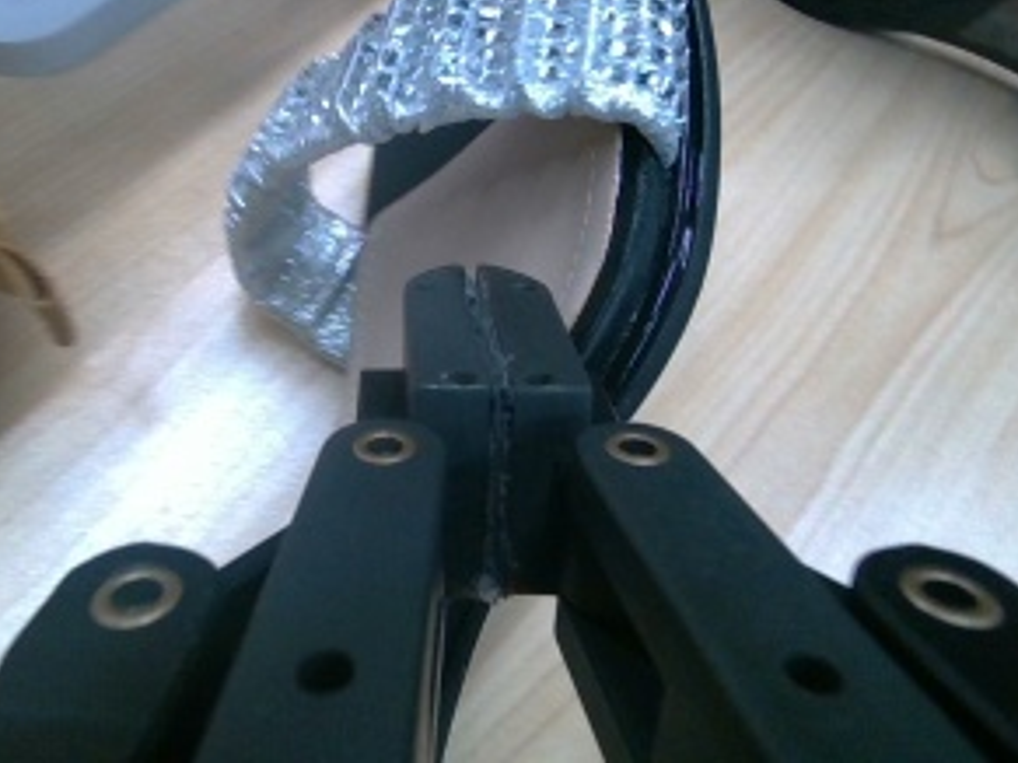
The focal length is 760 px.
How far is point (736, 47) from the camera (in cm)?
22.5
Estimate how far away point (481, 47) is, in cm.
9.9
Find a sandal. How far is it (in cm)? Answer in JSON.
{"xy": [536, 54], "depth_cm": 9.6}
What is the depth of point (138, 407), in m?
0.165
